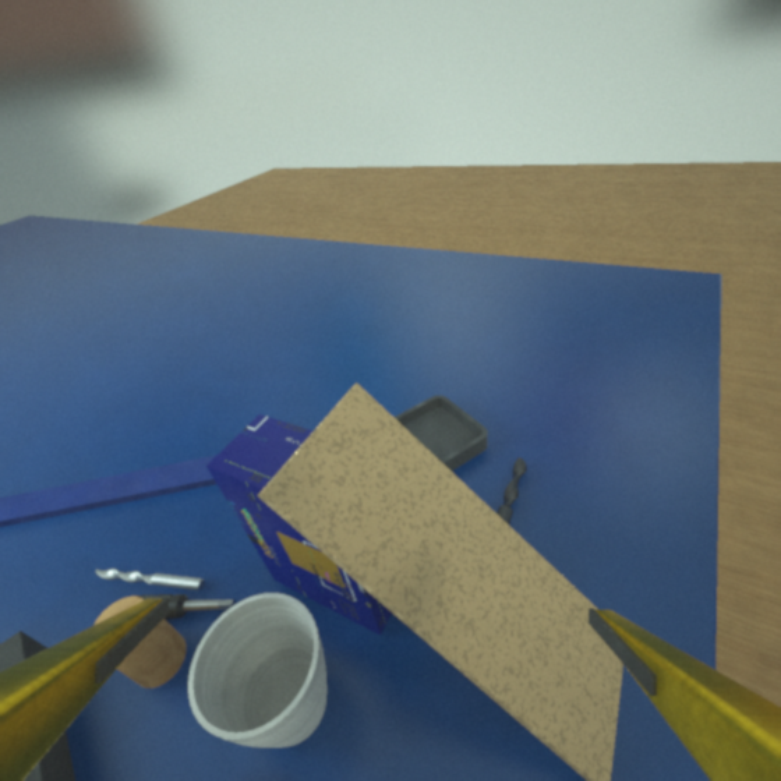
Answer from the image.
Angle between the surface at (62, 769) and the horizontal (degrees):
90
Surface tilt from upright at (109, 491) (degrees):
89
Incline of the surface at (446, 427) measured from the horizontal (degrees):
0
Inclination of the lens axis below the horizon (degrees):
39
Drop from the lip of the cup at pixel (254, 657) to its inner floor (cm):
6.5
